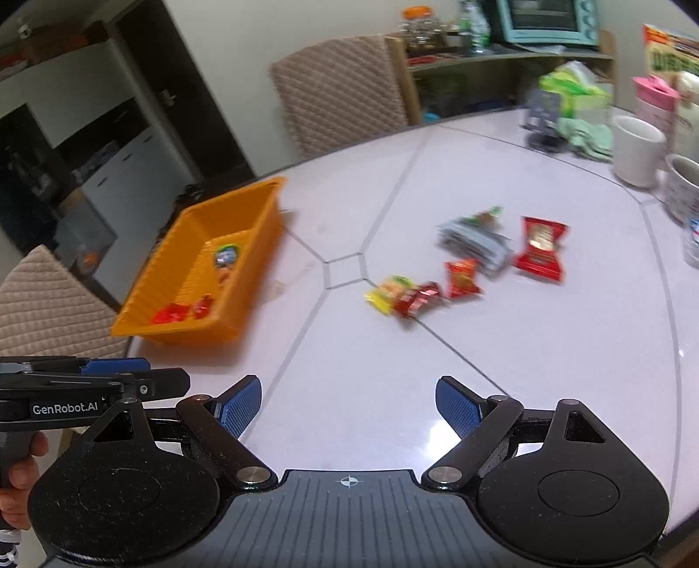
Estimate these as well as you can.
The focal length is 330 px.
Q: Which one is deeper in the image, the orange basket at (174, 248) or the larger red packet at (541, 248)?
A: orange basket
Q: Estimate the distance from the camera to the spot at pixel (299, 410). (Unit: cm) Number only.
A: 28.8
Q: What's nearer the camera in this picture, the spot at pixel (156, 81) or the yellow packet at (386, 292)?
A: yellow packet at (386, 292)
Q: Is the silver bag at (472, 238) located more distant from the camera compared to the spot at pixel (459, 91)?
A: nope
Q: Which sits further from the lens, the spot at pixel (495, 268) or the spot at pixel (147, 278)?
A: spot at pixel (147, 278)
